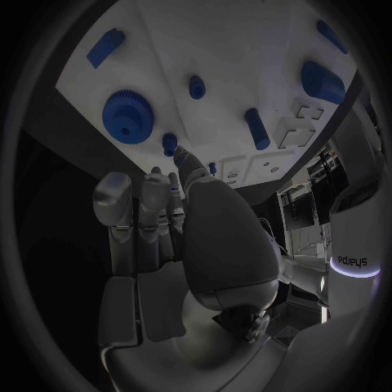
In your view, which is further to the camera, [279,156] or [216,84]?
[279,156]

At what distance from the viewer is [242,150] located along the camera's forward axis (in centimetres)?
18.6

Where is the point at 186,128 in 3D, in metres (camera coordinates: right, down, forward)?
(-0.008, -0.065, 0.122)

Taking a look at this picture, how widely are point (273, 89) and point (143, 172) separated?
9.67 inches

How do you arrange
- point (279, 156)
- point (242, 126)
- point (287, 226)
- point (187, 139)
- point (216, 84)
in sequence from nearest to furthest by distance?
point (216, 84) < point (242, 126) < point (187, 139) < point (279, 156) < point (287, 226)

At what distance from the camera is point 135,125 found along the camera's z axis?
0.318ft

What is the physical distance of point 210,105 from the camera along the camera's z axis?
9.8 cm

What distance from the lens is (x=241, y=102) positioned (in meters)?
0.093

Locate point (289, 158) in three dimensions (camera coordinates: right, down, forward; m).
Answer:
(0.232, -0.071, 0.200)

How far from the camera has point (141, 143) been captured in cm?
14.6

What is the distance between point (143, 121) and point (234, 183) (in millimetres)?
268

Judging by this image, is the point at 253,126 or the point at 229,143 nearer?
the point at 253,126

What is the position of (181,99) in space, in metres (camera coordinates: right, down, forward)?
(-0.012, -0.074, 0.089)

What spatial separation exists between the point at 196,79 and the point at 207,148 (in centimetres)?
10.8

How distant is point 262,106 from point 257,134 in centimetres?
3.6

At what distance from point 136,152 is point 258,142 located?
174 mm

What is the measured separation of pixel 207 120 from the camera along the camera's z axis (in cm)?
11.4

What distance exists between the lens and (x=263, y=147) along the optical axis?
0.319ft

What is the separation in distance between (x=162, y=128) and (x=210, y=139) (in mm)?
67

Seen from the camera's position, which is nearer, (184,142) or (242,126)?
(242,126)

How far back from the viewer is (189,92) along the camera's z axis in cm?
7.4

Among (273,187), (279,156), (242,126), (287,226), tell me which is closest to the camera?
(242,126)

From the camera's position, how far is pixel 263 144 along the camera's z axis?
0.094 meters
